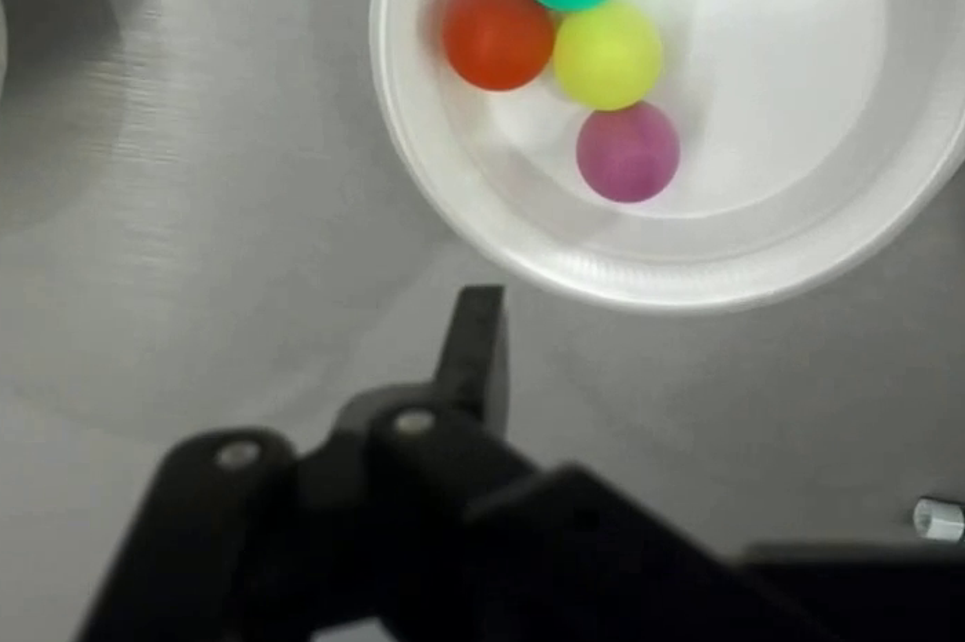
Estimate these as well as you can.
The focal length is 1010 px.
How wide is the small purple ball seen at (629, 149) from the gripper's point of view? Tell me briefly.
Best guess: 3.7 cm.
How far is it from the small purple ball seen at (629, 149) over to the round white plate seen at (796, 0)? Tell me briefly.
Approximately 8.2 cm.
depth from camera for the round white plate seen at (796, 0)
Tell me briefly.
Its depth is about 36.9 cm.
